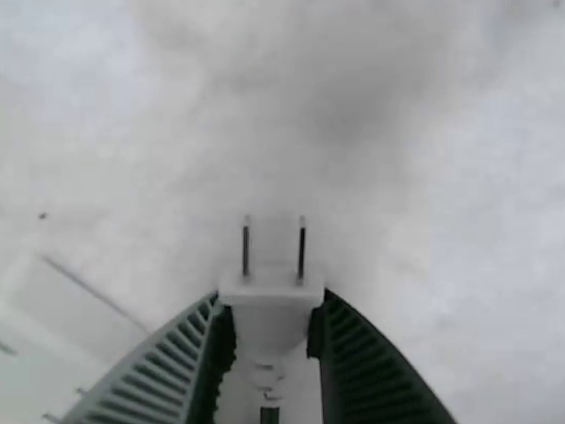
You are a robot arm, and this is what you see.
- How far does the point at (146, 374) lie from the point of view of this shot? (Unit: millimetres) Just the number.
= 90
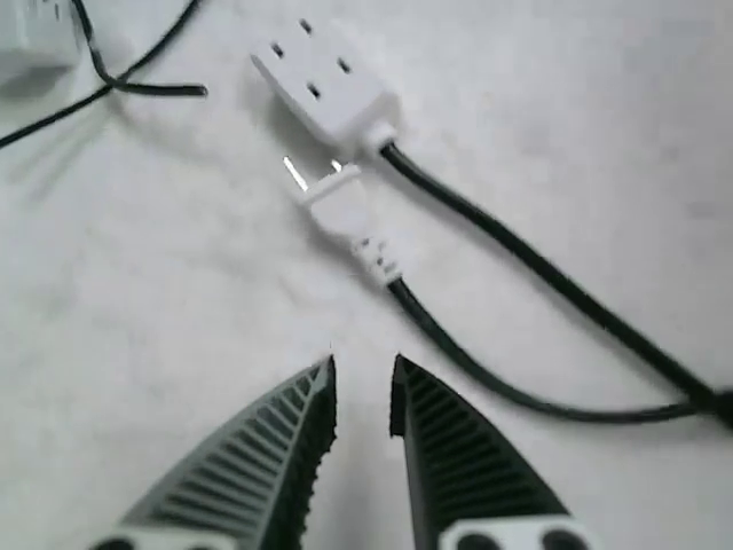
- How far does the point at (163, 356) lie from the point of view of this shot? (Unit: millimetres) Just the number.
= 191
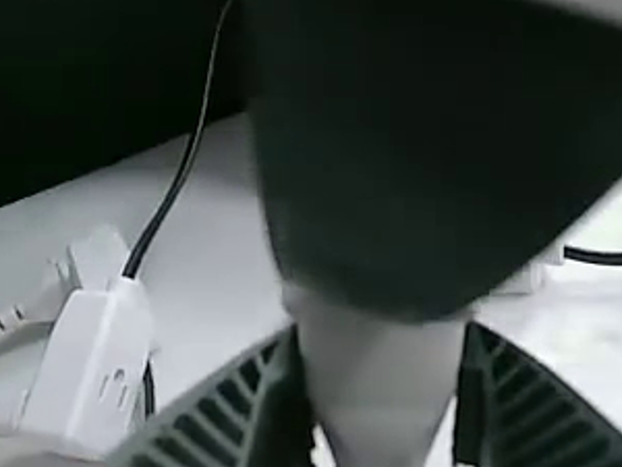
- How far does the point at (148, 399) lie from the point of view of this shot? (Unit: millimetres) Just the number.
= 289
